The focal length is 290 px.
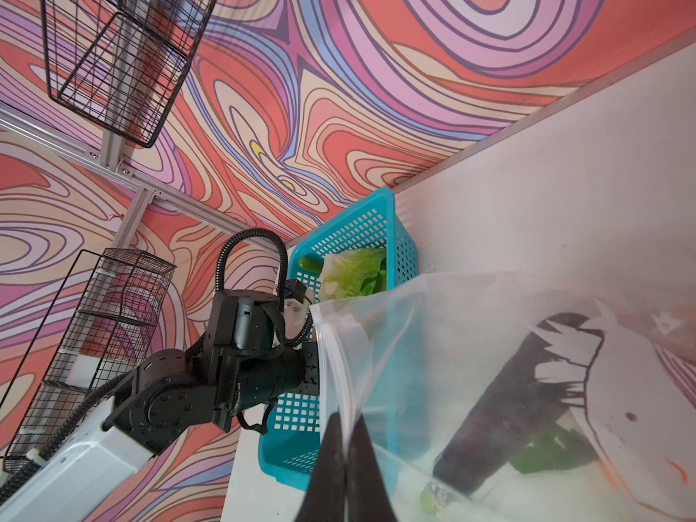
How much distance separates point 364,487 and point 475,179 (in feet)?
1.483

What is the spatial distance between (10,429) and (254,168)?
2.040 feet

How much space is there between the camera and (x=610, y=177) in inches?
12.20

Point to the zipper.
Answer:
[334, 361]

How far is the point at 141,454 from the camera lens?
0.856ft

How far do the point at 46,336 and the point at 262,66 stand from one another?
627mm

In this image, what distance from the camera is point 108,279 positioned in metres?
0.625

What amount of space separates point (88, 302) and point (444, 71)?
0.766 m

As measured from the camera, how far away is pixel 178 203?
76.3 cm

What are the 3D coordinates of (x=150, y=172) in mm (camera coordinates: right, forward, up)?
(-488, 719, 204)

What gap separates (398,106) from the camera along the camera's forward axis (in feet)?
1.513

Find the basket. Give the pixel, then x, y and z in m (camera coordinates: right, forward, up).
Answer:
(294, 434), at (-0.081, 0.439, -0.243)

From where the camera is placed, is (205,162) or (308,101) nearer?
(308,101)

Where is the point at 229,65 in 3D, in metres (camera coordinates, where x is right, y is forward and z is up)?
(-0.184, 0.453, 0.284)

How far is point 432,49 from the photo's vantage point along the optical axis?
383mm

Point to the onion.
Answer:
(669, 407)

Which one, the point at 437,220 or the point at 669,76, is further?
the point at 437,220

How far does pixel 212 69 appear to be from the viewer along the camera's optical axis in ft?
1.519

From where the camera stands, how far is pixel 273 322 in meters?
0.322

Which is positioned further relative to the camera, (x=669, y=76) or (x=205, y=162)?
(x=205, y=162)

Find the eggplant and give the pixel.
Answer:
[510,397]
